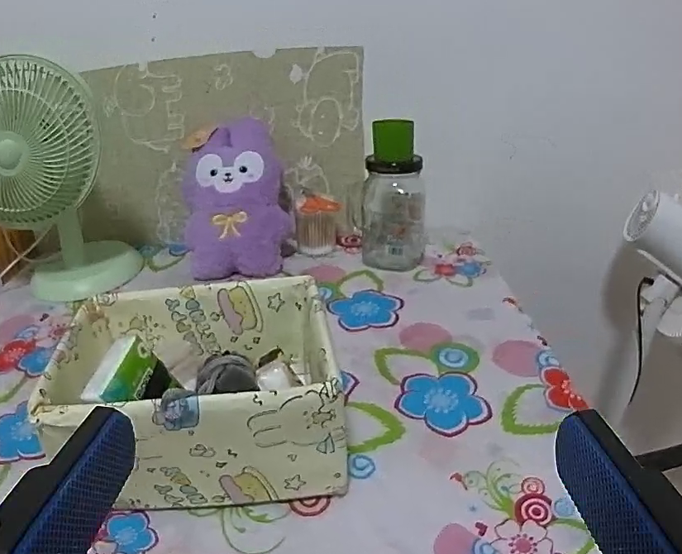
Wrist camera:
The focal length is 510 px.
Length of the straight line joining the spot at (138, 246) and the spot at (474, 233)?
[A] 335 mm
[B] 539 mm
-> [B]
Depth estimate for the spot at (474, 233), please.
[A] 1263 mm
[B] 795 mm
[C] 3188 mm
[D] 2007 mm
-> [B]
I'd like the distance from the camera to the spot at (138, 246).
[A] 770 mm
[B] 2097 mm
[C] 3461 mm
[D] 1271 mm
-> [A]
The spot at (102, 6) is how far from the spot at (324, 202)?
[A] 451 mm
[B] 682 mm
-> [A]
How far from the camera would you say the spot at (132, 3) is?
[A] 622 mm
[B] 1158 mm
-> [A]
